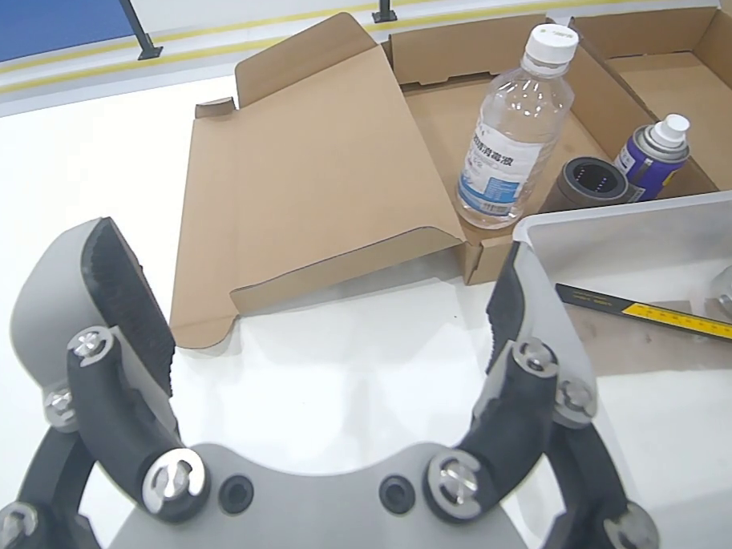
Does the bottle seen at (511, 137) measure less than 4 cm from side to side? (yes/no)
No.
Tell me the distance from the viewpoint to the bottle seen at (511, 137). Give it in cm. A rough figure will do.
29 cm.
Could you tell me how long the bottle seen at (511, 137) is in the real world, in cm? A rough figure will do.
18 cm.
